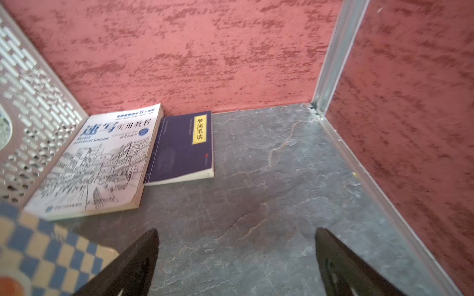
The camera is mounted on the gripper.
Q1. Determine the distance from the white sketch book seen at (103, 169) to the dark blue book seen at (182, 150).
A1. 152mm

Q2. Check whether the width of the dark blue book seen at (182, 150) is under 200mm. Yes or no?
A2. yes

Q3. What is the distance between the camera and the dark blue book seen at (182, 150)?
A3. 350mm

